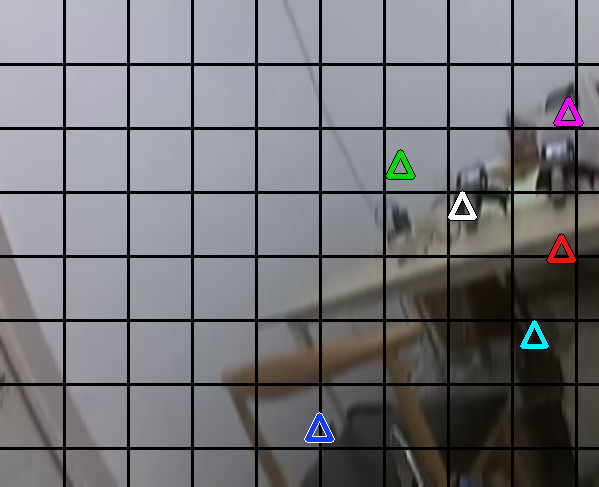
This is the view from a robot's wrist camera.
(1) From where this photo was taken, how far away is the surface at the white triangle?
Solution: Approximately 4.8 feet.
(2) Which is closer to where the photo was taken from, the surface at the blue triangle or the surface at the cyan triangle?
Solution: I'd say the surface at the cyan triangle.
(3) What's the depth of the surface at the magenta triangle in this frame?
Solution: Close to 4.8 feet.
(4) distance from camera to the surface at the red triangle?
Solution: It's roughly 3.0 feet from the lens.
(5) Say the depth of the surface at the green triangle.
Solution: I'd estimate 8.2 feet.
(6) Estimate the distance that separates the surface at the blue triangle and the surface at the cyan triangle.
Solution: About 3.0 feet, straight-line.
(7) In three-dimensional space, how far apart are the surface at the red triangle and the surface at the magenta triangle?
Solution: They're about 2.5 feet apart.
